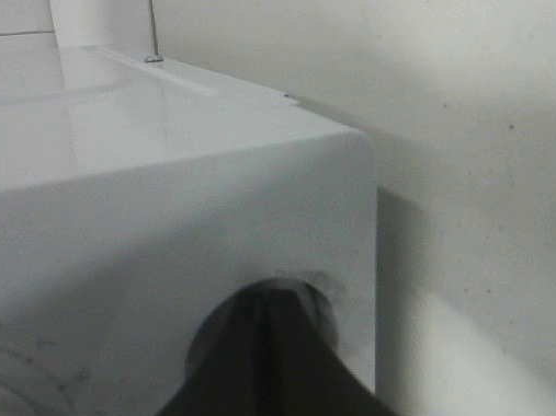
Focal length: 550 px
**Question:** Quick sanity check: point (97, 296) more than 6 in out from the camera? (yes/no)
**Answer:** No.

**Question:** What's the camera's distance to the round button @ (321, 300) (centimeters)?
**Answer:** 11.7 cm.

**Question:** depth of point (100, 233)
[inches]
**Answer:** 3.6 in.

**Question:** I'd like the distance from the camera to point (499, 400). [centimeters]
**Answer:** 11.8 cm.

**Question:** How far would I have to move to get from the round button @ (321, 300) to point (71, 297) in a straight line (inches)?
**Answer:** 2.0 in.

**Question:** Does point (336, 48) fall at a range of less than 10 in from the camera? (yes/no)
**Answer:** Yes.

